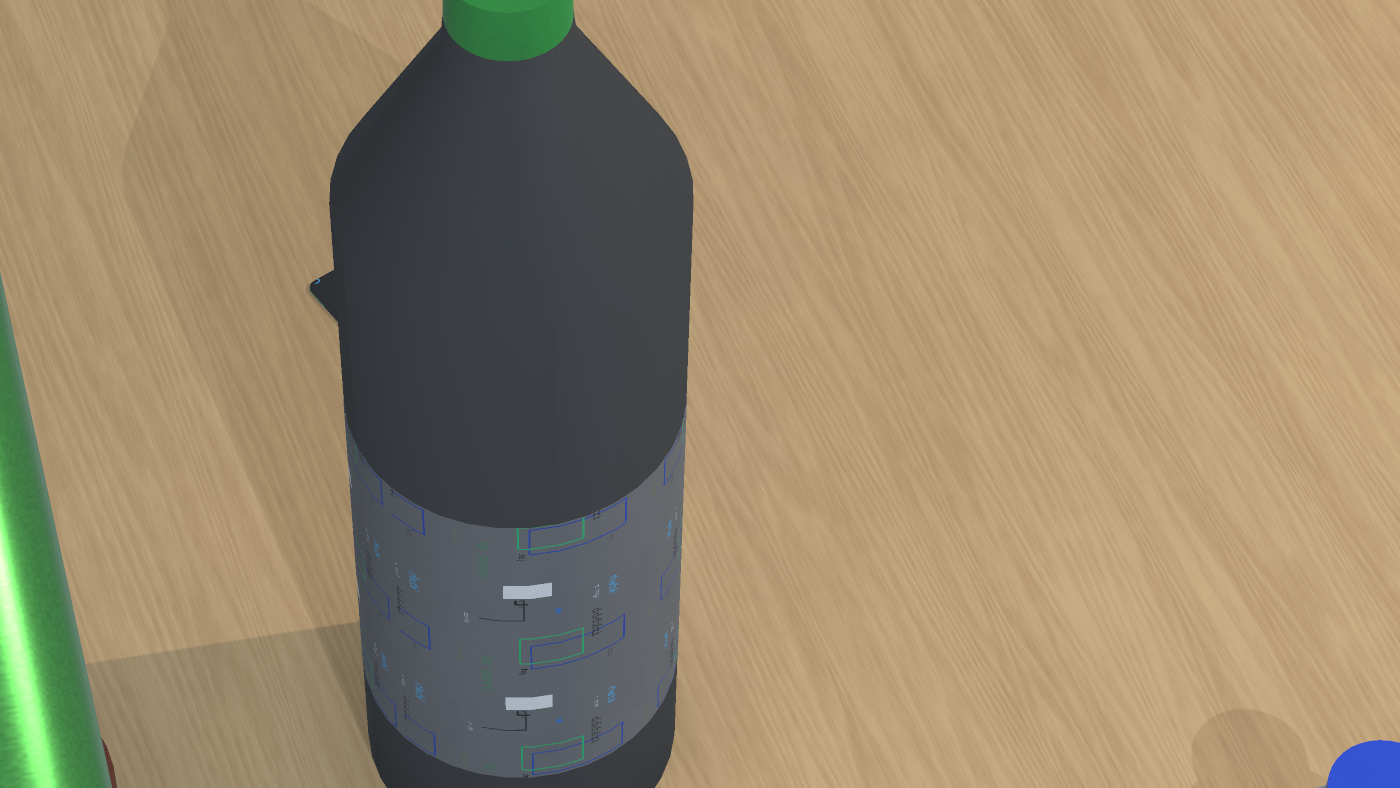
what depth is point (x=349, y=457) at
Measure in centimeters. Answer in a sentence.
Point (x=349, y=457) sits about 103.4 cm away.
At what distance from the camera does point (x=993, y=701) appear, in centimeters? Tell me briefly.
116.0 cm.
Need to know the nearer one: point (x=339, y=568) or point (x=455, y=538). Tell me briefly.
Point (x=455, y=538).
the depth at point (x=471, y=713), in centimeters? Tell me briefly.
107.1 cm from the camera.
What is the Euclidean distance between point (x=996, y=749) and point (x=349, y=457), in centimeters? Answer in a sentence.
My estimate is 22.7 cm.
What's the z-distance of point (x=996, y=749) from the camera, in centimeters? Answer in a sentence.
It's 115.0 cm away.
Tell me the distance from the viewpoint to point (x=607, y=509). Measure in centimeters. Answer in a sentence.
It's roughly 100.8 cm from the lens.
